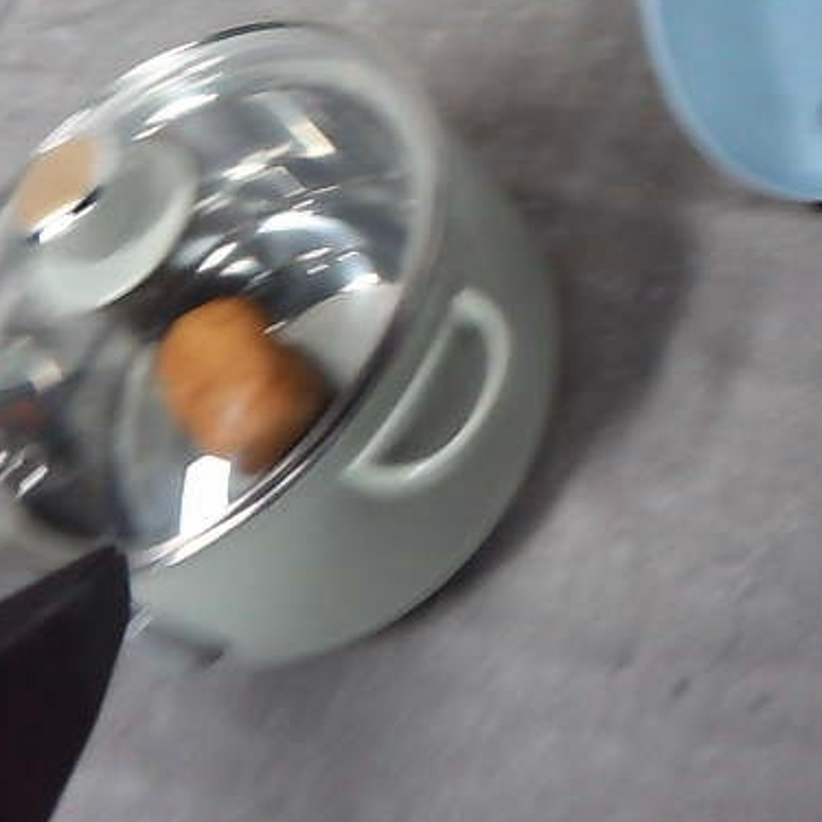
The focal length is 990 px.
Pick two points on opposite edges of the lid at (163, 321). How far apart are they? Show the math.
True span: about 23.1 cm
Edges: (17, 542), (351, 40)
Span in the image = sqrt((351 - 17)^2 + (542 - 40)^2) = 603 px
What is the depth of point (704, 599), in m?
0.374
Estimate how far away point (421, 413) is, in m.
0.332
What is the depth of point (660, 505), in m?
0.400
